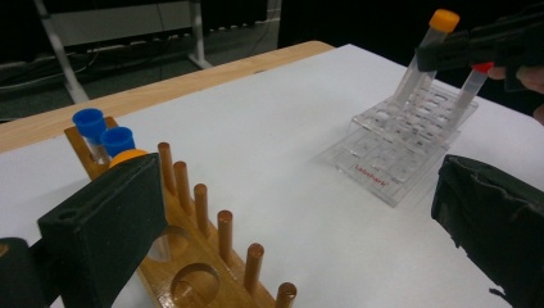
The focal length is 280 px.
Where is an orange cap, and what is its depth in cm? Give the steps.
Pixel: (444, 21)
Opposite edges: (434, 15), (456, 26)
Size in pixels = √((456 - 434)² + (26 - 15)²) = 25 px
Physical size ≈ 2.1 cm
Distance from the camera = focal length × physical size / size in pixels = 280 × 2.1 / 25 = 23.5 cm
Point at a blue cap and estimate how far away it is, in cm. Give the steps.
Pixel: (87, 118)
Opposite edges: (79, 132), (103, 119)
Size in pixels = √((103 - 79)² + (132 - 119)²) = 27 px
Physical size ≈ 1.6 cm
Distance from the camera = focal length × physical size / size in pixels = 280 × 1.6 / 27 = 16.6 cm
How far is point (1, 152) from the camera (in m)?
0.329
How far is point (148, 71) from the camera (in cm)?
173.7
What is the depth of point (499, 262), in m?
0.066
